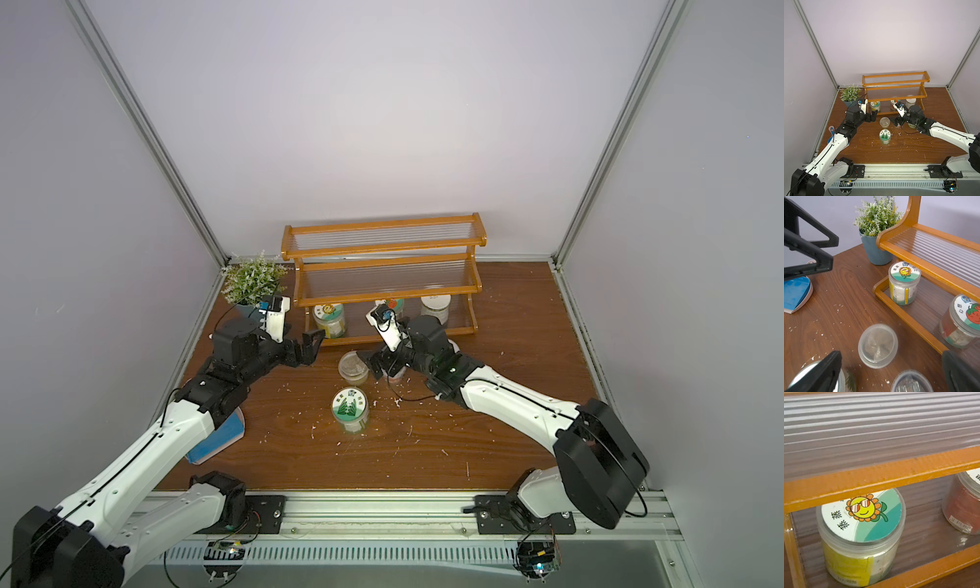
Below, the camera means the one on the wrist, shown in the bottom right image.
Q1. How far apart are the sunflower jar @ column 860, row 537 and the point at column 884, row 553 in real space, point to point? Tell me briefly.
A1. Looks like 3.1 centimetres.

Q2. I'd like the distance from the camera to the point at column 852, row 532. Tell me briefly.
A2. Somewhere near 23.7 centimetres.

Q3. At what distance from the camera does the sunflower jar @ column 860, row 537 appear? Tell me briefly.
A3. 23.5 centimetres or so.

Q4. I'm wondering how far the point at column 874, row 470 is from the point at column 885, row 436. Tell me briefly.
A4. Roughly 4.4 centimetres.

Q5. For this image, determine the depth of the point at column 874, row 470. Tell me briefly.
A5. Roughly 20.3 centimetres.

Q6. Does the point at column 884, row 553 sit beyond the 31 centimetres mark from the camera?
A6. no

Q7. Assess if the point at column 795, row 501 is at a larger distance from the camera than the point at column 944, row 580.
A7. no

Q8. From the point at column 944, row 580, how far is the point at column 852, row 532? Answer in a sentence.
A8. That's roughly 15.7 centimetres.

